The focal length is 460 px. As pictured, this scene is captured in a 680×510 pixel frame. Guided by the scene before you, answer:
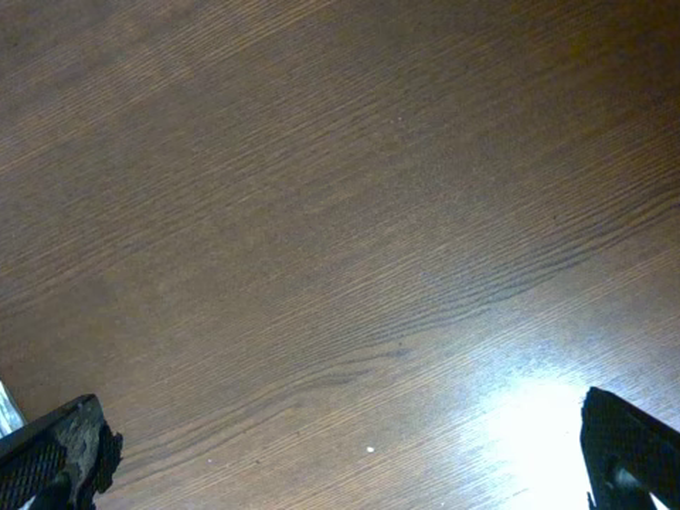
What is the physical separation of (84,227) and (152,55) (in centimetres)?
14.6

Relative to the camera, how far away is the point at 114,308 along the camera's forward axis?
362mm

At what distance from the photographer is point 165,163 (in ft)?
1.18

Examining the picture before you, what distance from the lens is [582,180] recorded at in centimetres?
37.5

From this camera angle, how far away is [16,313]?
35.8 cm

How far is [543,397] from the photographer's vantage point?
0.38 meters

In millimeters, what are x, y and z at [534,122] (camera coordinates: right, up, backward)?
(156, 106, -371)

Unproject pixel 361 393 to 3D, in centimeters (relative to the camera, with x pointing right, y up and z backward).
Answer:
(1.8, -11.3, -37.6)

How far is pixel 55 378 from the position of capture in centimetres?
36.2

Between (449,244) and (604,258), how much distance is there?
12.8 cm

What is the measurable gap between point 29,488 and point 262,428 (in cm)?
32.2

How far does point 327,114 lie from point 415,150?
0.08 metres

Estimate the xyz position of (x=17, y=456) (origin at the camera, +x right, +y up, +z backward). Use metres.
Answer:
(-0.049, -0.031, -0.068)

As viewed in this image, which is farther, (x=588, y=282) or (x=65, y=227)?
(x=588, y=282)

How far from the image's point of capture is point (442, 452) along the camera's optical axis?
1.253 feet

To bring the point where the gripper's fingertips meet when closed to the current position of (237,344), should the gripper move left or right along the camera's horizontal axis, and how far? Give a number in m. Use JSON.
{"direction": "left", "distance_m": 0.080}

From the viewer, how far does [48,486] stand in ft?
0.25

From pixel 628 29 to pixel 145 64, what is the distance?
386mm

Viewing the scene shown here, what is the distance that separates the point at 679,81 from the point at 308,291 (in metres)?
0.34

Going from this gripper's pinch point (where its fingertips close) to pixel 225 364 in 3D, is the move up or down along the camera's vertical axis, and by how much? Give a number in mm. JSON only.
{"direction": "down", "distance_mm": 54}

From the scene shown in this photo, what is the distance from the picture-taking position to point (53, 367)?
36.2cm

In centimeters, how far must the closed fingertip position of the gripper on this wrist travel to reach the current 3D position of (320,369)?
28.4

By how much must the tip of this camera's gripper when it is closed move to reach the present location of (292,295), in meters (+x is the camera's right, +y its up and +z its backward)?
(-0.035, 0.002, -0.274)

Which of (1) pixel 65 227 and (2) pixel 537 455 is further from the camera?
(2) pixel 537 455
